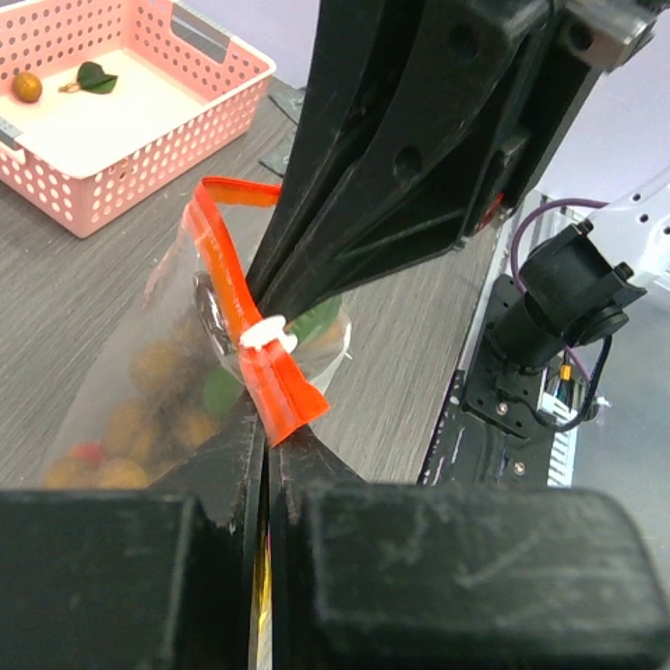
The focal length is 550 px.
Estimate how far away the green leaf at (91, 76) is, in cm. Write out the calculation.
Real span: about 4.1 cm
Endpoints: (77, 73), (115, 82)
Apparent span = sqrt((115 - 77)^2 + (82 - 73)^2) = 39 px
Depth = focal length * real span / apparent span = 550 * 4.1 / 39 = 57.8 cm
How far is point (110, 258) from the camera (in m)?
0.48
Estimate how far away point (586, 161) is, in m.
0.69
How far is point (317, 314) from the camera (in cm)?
20.5
